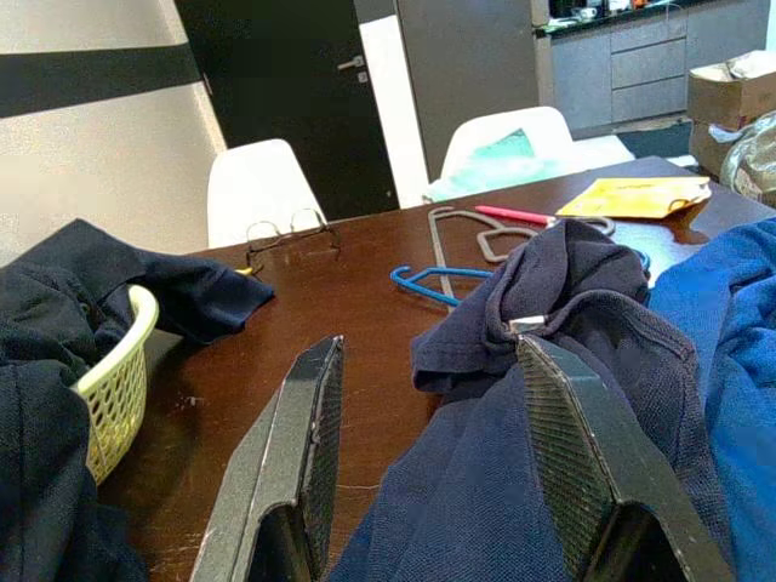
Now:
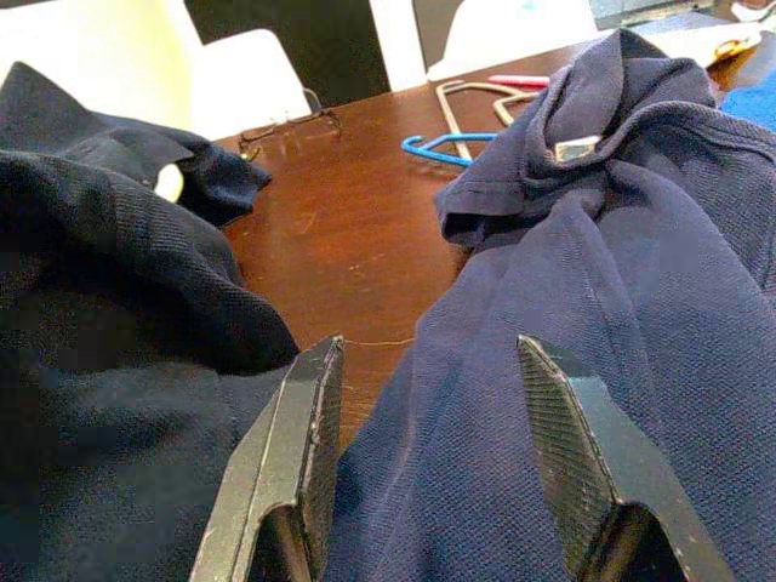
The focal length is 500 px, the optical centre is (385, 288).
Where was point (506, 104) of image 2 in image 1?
[488, 237]
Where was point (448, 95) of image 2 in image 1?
[438, 220]
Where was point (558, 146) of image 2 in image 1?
[511, 322]
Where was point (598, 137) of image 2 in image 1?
[544, 316]
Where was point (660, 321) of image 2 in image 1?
hidden
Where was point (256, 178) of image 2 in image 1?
[255, 296]
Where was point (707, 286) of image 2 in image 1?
hidden
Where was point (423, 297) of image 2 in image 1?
[396, 439]
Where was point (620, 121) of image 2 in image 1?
[567, 297]
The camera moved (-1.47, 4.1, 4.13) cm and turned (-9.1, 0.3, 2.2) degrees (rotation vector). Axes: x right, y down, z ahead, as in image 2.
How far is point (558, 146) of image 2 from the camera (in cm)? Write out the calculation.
Match in image 1: (511, 322)
Lens distortion: small
Corrected for the turn = (511, 322) rotated by (9.1, -0.3, -2.2) degrees = (508, 238)
Disparity in y = 238 - 146 = 92 px
Pixels from centre = 238 - 288 = -50 px
Depth = (focal length * move down - pixels from centre * move ahead) / disparity = (500 * 4.1 - (-50) * 4.13) / 92 = (2050 - (-206.5)) / 92 = 2256.5 / 92 = 24.5 cm
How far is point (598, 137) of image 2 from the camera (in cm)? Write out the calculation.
Match in image 1: (544, 316)
Lens distortion: small
Corrected for the turn = (544, 316) rotated by (9.1, -0.3, -2.2) degrees = (541, 230)
Disparity in y = 230 - 137 = 93 px
Pixels from centre = 230 - 288 = -58 px
Depth = (focal length * move down - pixels from centre * move ahead) / disparity = (500 * 4.1 - (-58) * 4.13) / 93 = (2050 - (-239.54)) / 93 = 2289.54 / 93 = 24.6 cm
